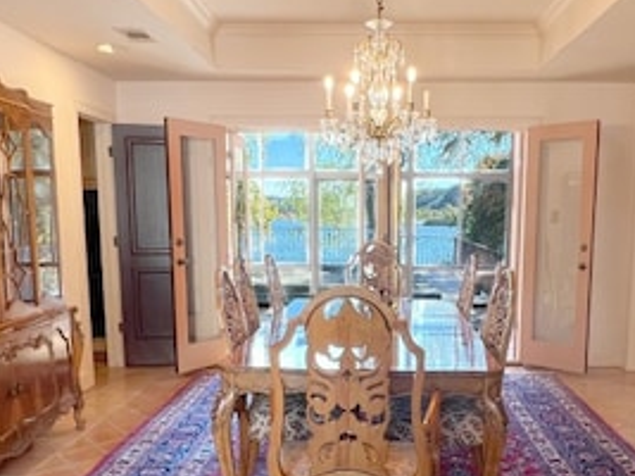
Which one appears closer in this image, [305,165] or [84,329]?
[84,329]

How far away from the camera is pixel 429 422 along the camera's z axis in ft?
7.62

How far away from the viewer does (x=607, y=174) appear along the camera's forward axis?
5.10m

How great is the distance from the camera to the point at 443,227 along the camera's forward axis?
19.8 ft

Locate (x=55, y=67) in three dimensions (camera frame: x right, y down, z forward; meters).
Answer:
(-1.80, -1.15, 4.70)

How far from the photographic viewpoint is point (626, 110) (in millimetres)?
5105

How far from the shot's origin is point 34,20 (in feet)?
13.1

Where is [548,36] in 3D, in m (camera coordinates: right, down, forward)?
(1.75, -1.47, 4.62)

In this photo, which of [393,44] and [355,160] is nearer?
[393,44]

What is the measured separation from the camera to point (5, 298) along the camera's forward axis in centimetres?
331

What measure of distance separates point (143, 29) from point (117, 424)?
2490 mm

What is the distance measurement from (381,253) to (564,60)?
6.94 ft

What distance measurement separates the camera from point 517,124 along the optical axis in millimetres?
5230

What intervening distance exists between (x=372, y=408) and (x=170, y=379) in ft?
11.6

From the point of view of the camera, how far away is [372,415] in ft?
6.11

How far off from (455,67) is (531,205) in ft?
4.26

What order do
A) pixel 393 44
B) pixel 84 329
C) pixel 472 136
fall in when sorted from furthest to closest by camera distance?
pixel 472 136 > pixel 84 329 > pixel 393 44

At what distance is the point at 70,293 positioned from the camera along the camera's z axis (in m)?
4.68

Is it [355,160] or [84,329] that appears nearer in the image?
[84,329]

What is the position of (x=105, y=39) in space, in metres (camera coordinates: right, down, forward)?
(-1.34, -1.25, 4.34)

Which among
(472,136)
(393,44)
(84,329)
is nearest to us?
(393,44)

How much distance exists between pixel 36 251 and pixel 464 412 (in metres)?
2.57

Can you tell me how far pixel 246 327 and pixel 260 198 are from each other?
3.56m
